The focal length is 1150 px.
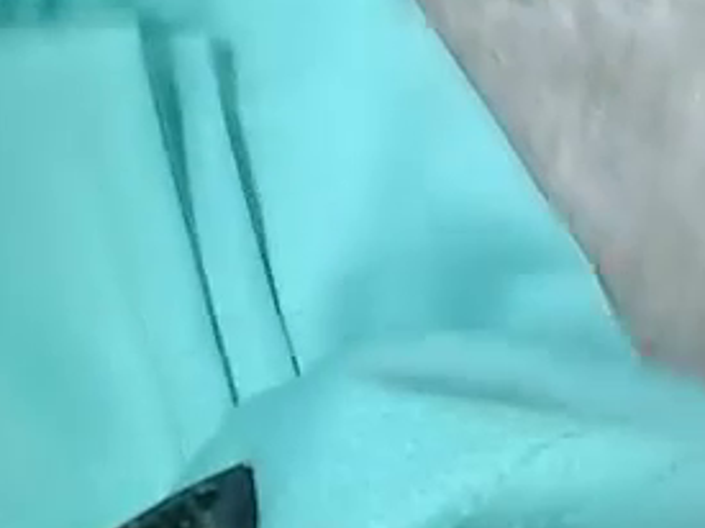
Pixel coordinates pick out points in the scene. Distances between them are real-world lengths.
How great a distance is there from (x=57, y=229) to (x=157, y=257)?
16 mm

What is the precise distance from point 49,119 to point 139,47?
0.019 m

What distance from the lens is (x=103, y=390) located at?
18.8 cm

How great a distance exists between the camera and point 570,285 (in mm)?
201

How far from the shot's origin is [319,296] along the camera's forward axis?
7.70 inches

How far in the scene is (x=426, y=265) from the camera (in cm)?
19.7

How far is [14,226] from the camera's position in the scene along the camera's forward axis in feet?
0.613

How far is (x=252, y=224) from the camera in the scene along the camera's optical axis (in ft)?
0.648

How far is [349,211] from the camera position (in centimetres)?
19.8

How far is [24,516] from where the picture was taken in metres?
0.187

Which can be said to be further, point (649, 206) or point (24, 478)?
point (649, 206)

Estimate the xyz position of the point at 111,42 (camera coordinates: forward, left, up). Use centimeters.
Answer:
(19.1, 3.9, 3.6)

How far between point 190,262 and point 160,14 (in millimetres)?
43

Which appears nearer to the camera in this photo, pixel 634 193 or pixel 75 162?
pixel 75 162

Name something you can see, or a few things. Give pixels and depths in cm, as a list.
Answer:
- teal cotton shirt [8, 239]: 18.6 cm

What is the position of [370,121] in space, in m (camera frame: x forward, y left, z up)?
(0.201, -0.003, 0.025)

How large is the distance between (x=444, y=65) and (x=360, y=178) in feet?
0.087
